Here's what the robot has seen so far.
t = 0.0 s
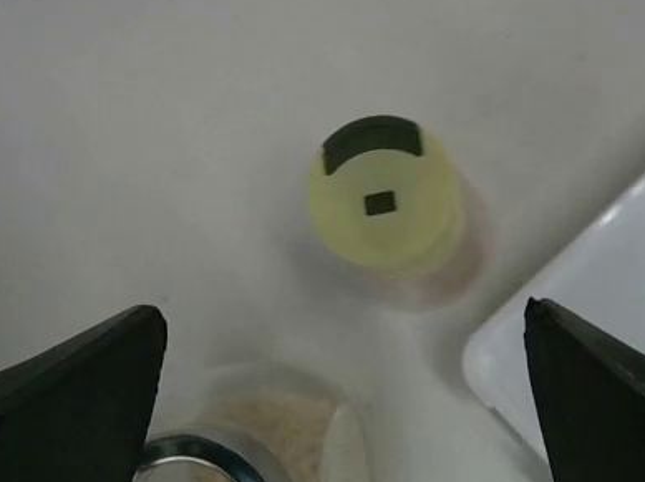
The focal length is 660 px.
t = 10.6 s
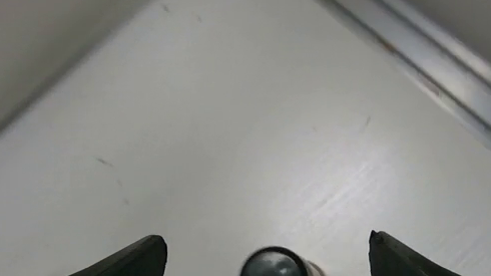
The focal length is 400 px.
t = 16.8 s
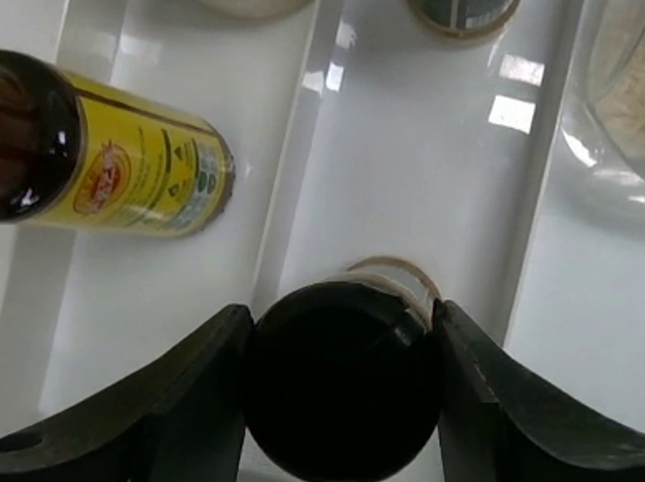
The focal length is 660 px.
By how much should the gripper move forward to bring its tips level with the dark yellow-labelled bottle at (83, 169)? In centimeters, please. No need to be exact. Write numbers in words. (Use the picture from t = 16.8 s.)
Two centimetres.

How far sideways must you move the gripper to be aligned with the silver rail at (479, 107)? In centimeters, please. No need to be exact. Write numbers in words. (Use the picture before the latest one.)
Seventeen centimetres right.

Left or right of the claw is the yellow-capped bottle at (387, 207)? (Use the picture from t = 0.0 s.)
Right.

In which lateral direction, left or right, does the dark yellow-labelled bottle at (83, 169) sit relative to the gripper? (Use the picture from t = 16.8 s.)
Left.

